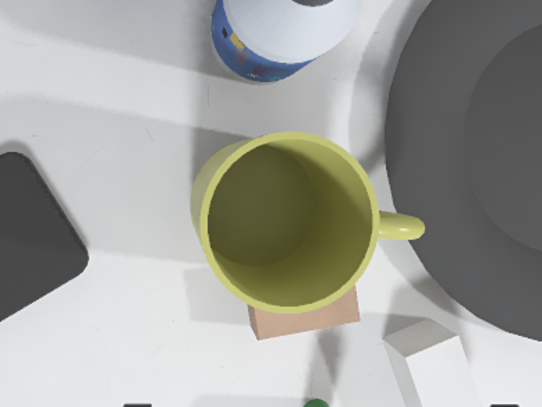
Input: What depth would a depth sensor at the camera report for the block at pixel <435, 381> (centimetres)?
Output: 32.3 cm.
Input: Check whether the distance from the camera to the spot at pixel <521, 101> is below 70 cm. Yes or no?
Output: Yes.
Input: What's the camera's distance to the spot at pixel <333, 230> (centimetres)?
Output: 29.7 cm.
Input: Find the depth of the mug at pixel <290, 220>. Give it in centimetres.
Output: 33.4 cm.
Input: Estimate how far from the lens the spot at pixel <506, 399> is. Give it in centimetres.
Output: 37.2 cm.
